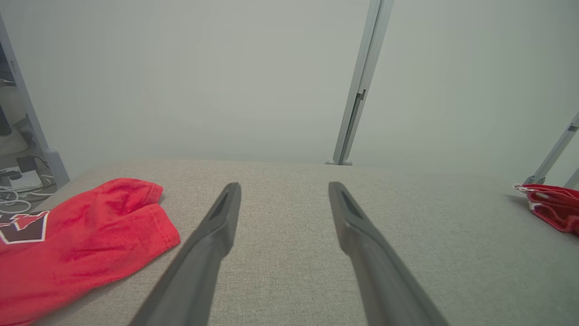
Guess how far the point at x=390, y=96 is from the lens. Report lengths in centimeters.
76.0

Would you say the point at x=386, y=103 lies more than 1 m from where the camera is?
No.

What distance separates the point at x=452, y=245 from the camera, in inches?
12.6

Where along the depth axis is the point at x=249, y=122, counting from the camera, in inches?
29.1

